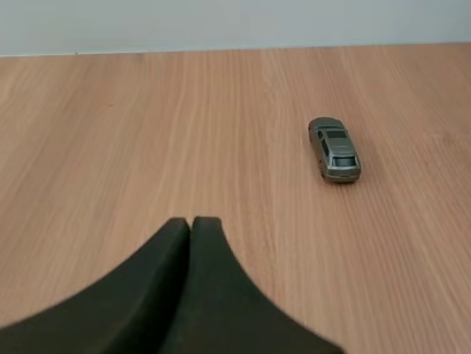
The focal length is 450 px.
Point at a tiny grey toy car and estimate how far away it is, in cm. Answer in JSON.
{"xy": [336, 153], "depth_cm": 30.8}
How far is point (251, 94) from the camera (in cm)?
41.3
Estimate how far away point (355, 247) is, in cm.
26.9
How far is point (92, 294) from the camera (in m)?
0.071
